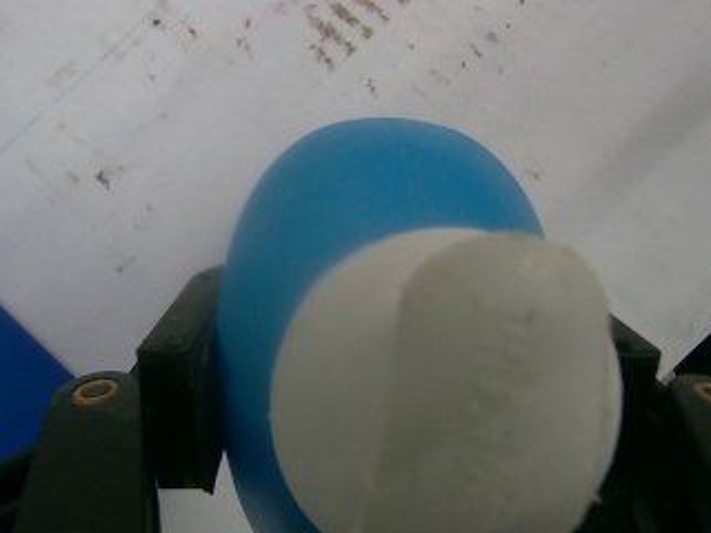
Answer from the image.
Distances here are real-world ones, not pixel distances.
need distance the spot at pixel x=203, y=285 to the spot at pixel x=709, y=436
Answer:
8.4 centimeters
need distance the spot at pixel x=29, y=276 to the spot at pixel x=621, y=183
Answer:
28.5 centimeters
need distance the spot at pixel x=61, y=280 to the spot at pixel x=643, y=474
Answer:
23.0 centimeters
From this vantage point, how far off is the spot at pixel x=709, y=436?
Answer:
6.3 centimeters
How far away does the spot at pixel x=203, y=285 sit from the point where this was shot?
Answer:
9.5 centimeters
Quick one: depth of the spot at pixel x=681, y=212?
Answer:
24.6 centimeters
